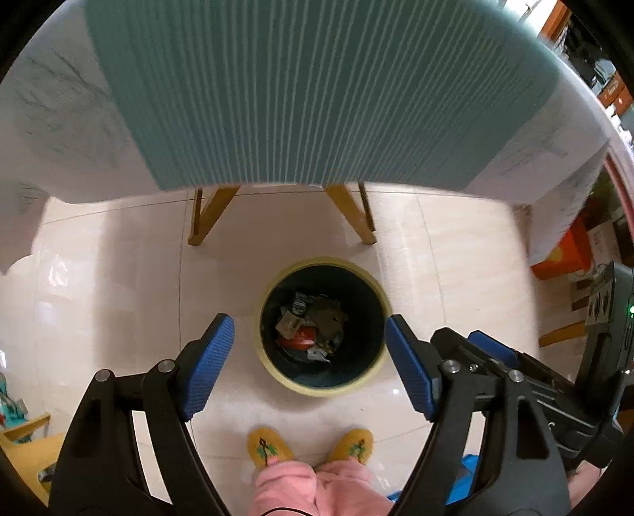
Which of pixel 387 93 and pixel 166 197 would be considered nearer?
pixel 387 93

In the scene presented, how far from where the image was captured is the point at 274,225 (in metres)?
0.74

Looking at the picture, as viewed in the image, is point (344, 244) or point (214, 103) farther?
point (344, 244)

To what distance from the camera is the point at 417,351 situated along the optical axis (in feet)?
0.28

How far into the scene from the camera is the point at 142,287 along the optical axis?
2.075ft

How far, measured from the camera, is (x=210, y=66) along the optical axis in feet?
0.22

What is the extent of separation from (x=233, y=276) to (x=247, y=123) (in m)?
0.63

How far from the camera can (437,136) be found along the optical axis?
0.374ft

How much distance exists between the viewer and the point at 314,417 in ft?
1.95

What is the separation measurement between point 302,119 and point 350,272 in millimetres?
388

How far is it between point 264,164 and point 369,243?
2.096 feet

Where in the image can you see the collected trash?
[313, 325]

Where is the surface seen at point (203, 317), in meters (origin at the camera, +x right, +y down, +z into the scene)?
(-0.308, 0.188, 0.637)

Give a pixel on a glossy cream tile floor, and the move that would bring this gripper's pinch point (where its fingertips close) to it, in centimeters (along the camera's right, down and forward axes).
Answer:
(455, 254), offset (52.3, -2.4, 64.6)

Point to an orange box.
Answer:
(562, 258)

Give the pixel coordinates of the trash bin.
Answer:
(277,367)

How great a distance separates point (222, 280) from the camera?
674 millimetres

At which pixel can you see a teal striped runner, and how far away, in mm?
[301,91], 88 mm

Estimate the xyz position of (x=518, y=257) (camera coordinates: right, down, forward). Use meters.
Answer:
(0.962, 0.028, 0.833)

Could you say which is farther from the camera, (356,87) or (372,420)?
(372,420)

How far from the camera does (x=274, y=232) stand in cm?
73.3

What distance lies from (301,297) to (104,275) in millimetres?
695
